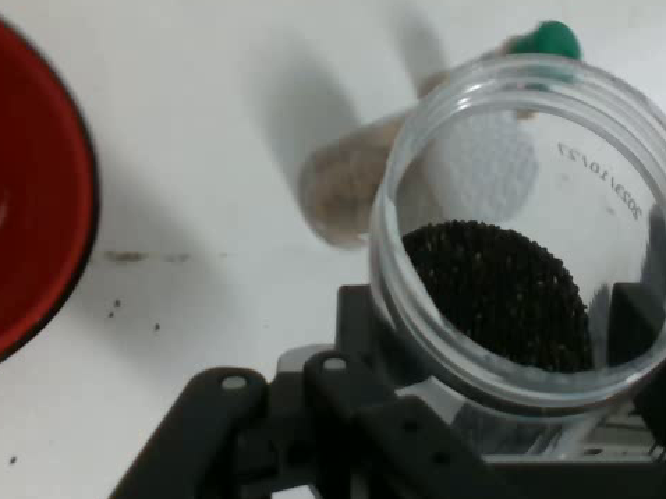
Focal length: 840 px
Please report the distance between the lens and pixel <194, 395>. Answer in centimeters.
13.6 centimeters
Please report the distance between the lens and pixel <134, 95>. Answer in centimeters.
42.1 centimeters
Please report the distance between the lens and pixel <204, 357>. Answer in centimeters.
42.1 centimeters
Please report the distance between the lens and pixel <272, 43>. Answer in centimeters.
46.9 centimeters
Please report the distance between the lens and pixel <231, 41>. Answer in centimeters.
45.6 centimeters
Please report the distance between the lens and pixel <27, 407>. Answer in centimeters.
37.5 centimeters
